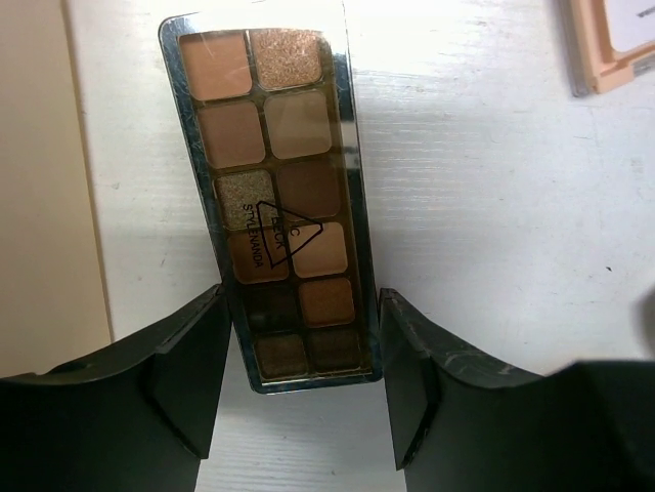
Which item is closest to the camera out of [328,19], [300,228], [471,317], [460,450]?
[460,450]

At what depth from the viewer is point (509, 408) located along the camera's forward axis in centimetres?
4.7

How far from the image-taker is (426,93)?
123 mm

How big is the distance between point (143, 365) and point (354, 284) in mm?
78

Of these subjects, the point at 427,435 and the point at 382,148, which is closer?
the point at 427,435

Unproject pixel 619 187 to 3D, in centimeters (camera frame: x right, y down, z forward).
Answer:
(10.1, -2.1, 13.4)

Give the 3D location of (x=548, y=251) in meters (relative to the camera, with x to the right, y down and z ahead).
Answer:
(0.082, 0.001, 0.143)

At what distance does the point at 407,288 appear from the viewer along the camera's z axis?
0.487ft

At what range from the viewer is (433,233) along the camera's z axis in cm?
14.0

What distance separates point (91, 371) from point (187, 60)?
0.09 metres

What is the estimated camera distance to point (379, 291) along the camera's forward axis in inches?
5.87

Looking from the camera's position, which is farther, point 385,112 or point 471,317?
point 471,317

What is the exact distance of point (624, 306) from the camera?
0.495 ft

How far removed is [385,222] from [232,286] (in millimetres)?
57

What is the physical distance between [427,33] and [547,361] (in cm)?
13.1

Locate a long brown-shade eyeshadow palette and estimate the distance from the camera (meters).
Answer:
(278,206), 0.128 meters

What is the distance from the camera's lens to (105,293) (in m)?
0.15

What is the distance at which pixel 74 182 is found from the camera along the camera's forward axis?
0.13 metres
